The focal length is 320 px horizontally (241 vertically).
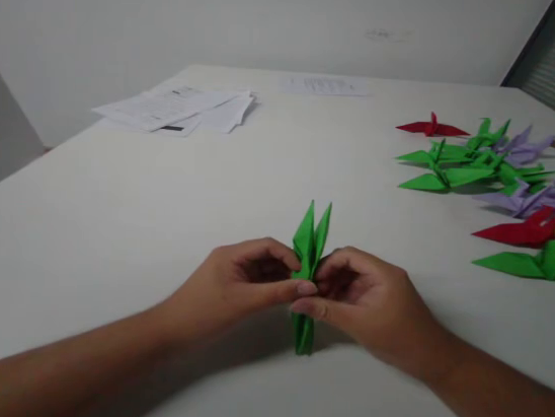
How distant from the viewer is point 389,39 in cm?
91.4

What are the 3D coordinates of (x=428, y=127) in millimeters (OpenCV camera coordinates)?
(333, -232, 655)

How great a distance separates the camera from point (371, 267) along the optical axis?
11.20 inches

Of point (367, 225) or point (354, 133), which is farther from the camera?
point (354, 133)

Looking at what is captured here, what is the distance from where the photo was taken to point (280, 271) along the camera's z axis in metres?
0.35

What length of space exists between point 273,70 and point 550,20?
87.9 centimetres

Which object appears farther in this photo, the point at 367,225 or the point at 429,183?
the point at 429,183

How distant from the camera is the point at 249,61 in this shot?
0.94m

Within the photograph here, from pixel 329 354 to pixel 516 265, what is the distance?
0.891 feet

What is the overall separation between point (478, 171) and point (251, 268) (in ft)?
1.40

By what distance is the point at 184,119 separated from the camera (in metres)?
0.68

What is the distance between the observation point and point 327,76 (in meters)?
0.94

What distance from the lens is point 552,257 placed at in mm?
399

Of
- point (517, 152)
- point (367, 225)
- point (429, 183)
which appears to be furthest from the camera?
point (517, 152)

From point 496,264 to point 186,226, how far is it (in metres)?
0.45

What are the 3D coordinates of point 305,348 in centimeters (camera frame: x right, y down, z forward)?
(2.7, 16.4, 34.4)

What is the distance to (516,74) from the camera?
94.2 centimetres

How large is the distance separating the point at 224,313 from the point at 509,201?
453mm

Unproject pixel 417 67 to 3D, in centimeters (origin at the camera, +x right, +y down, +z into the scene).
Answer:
(49.0, -64.4, 97.9)

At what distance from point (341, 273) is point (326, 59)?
95.9cm

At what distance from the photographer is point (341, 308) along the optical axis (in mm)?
287

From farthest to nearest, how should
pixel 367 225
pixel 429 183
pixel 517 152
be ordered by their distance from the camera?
pixel 517 152
pixel 429 183
pixel 367 225
